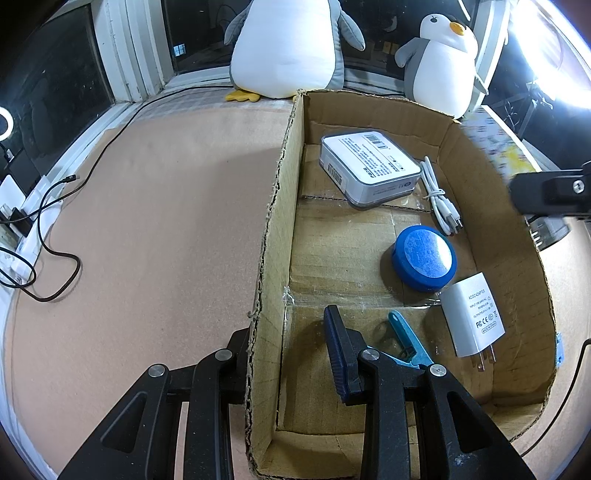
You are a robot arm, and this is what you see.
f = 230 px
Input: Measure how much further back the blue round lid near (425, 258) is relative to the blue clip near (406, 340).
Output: About 2.5 centimeters
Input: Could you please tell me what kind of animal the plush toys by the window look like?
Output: They look like penguins.
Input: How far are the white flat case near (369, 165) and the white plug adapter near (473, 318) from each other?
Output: About 12.9 centimeters
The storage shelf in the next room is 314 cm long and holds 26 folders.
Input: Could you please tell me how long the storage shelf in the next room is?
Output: The storage shelf is 314 cm long.
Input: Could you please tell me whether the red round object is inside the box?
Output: The round object inside the box is blue, not red.
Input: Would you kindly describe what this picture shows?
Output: An open cardboard box holding several small items sits on a covered surface by a window, with two plush toys behind it and black mechanical parts in the foreground.
